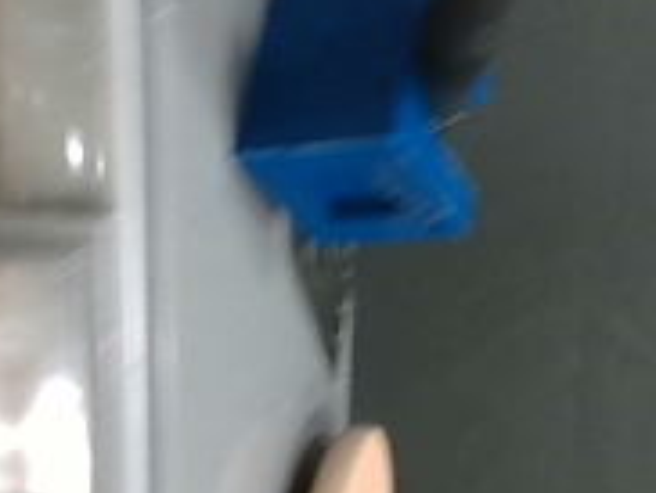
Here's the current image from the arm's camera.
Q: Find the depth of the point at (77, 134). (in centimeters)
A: 19.5
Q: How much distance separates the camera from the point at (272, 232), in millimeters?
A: 273
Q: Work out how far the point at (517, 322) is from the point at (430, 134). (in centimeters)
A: 29.3
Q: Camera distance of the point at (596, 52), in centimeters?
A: 49.2
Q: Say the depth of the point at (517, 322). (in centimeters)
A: 51.1
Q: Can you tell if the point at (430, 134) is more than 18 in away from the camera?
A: no
